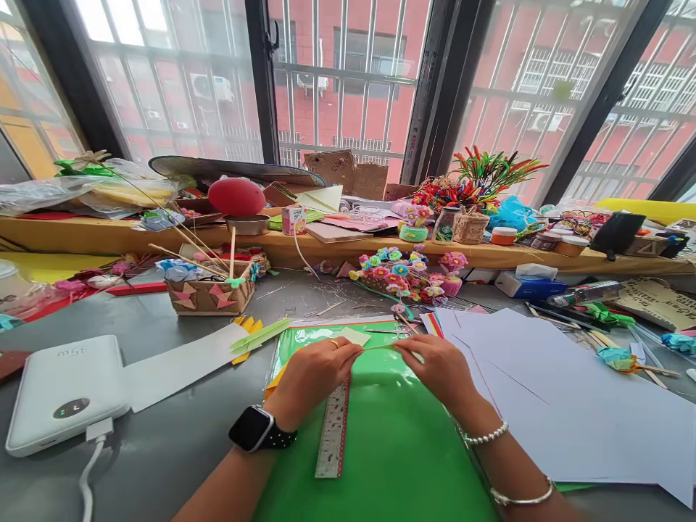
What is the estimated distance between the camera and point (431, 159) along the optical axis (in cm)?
99.2

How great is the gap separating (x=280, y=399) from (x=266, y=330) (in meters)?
0.16

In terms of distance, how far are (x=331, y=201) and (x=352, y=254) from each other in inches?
16.62

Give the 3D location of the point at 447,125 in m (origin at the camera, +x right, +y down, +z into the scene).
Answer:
(0.420, -0.763, 0.907)

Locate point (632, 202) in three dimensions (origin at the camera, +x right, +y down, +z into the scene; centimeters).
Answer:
(141.8, -38.8, 95.4)

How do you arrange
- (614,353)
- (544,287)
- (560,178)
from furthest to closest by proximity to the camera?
(560,178), (544,287), (614,353)

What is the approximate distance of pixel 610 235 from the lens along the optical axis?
0.57m

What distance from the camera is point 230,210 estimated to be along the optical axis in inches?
22.95

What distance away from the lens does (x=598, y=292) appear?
58.6cm

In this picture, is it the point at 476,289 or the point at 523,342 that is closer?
the point at 523,342

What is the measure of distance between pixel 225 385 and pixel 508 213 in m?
0.87

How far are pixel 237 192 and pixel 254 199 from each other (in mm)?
38

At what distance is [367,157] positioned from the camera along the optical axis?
3.650 ft

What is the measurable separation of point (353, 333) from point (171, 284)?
306 millimetres

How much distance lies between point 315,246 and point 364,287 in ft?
0.59

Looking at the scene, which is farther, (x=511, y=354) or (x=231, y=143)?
(x=231, y=143)

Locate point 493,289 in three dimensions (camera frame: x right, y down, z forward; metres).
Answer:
(0.423, 0.111, 0.618)

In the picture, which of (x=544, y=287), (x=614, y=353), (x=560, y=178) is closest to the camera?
(x=614, y=353)

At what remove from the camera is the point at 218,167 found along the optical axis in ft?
2.78

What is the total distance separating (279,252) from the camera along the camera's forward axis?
635 mm

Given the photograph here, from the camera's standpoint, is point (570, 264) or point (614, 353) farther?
point (570, 264)

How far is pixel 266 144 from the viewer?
1.02 meters

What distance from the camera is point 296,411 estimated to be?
0.787 feet
